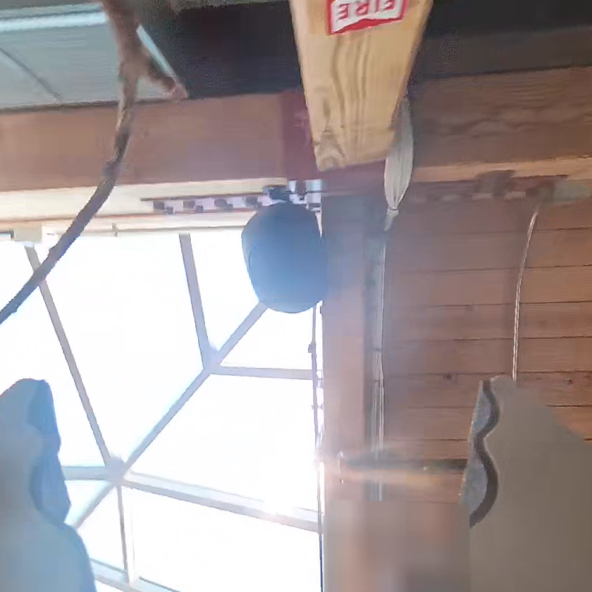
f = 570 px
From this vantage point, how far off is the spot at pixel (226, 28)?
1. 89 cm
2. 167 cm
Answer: 2. 167 cm
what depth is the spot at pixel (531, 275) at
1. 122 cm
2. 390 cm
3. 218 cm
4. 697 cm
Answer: 3. 218 cm
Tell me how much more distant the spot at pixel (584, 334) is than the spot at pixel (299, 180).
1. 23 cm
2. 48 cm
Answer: 2. 48 cm
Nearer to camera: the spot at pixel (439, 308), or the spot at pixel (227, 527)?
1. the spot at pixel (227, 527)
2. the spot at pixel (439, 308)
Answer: 2. the spot at pixel (439, 308)
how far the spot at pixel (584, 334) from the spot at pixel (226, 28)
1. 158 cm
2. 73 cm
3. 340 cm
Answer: 1. 158 cm
